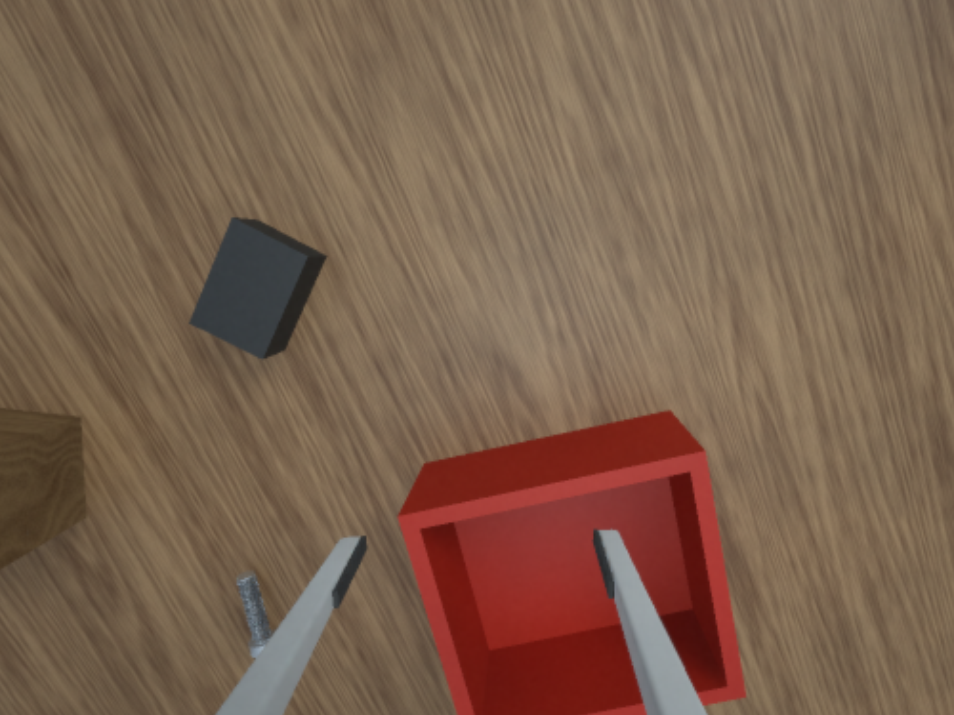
Operator: Give me the fingertip distance to the bolt. (in cm)
Robot: 15.9 cm
Operator: Where along the depth axis is the bin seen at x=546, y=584, counting from the camera, in cm?
Robot: 26.4 cm
Operator: if the hand moves 10 cm straight ahead, does it still fall short of the block seen at x=256, y=288
(yes/no)
Robot: no
Operator: How far must the arm move sideways so the gripper is aligned with the block seen at x=256, y=288, in cm?
Robot: left: 8.6 cm
Operator: Estimate the sideways and vertical offset of the bin from the gripper's line of sight. (in cm)
Robot: right: 2.4 cm / down: 7.0 cm
Operator: My fingers need to get to pixel x=508, y=163. Left or right, up or down, forward or back, by how much each, in cm?
Robot: right: 0.9 cm / up: 11.3 cm / forward: 9.0 cm
Operator: What side-to-side motion aligns the claw with the block seen at x=0, y=485, in cm?
Robot: left: 17.9 cm
